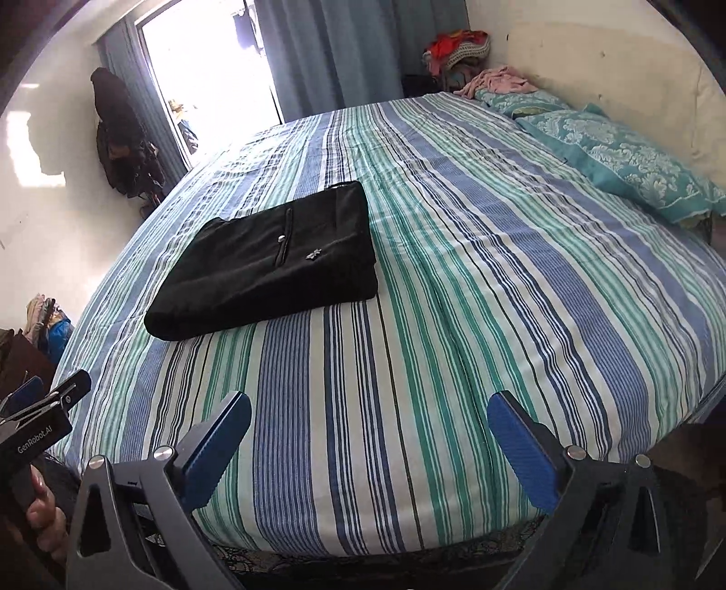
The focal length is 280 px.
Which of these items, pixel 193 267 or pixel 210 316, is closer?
pixel 210 316

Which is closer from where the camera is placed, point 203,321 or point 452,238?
point 203,321

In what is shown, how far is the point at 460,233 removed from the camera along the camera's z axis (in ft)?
1.20

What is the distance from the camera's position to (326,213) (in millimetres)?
337

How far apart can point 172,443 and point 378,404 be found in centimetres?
21.2

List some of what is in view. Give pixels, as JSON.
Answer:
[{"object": "cream headboard", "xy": [591, 59]}]

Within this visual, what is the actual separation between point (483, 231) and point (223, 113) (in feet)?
10.78

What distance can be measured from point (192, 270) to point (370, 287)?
25.4 centimetres

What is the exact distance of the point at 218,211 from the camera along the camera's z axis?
0.59m

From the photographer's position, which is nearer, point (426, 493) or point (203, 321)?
point (426, 493)

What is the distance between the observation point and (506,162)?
20.99 inches

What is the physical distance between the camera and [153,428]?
8.67 inches

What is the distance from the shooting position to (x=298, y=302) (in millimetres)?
294

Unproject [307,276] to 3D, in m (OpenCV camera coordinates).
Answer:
(-0.061, -0.037, 0.280)

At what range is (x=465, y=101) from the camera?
0.99 m

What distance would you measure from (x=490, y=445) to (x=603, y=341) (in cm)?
16.8

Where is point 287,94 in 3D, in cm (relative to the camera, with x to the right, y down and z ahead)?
(-64.6, -175.9, 168.7)

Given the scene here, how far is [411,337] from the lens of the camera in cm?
26.0
